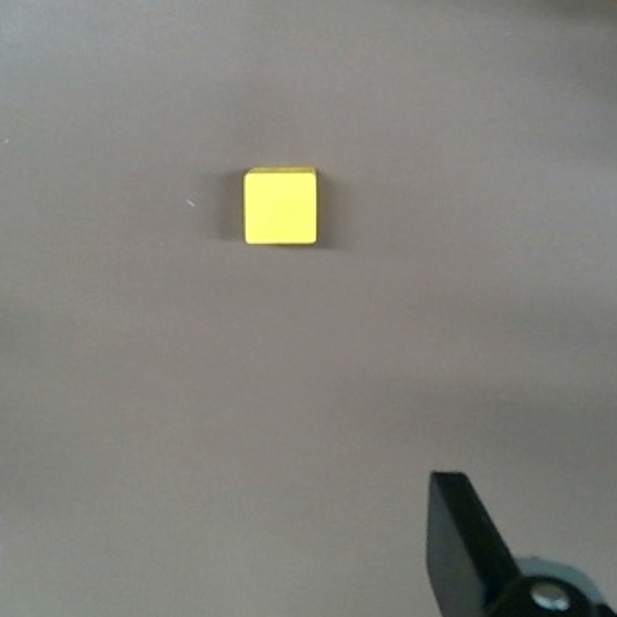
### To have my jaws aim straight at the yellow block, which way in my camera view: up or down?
up

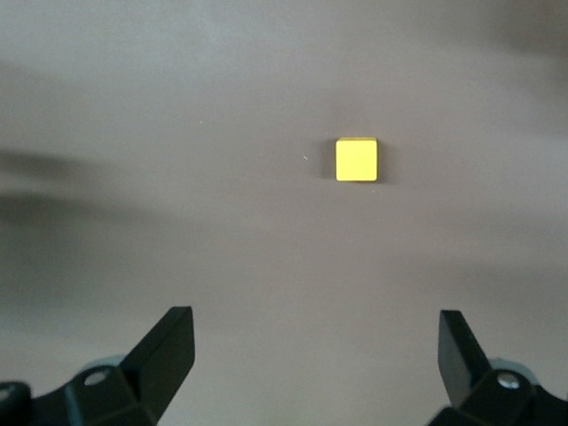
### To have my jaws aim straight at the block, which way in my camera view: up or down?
up

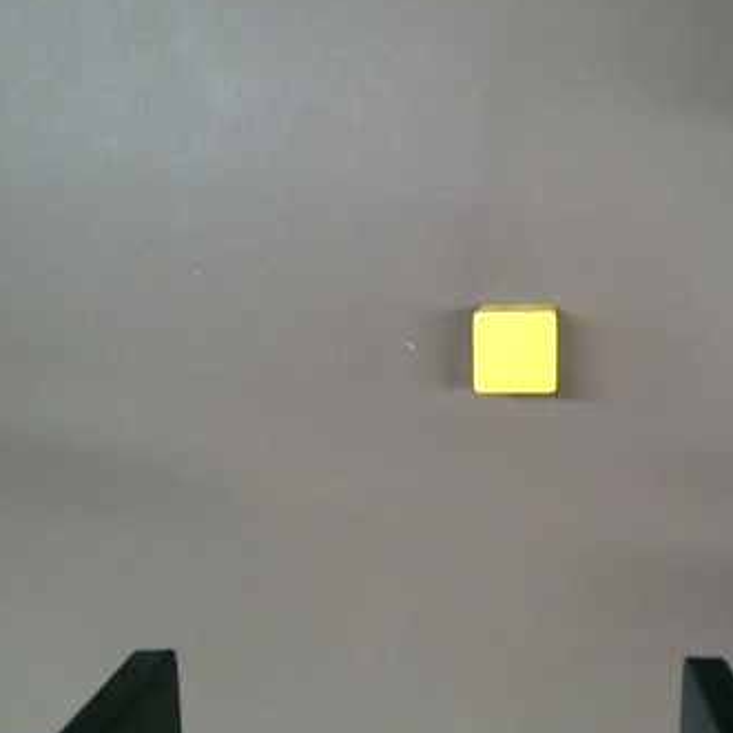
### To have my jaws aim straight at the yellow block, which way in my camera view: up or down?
up

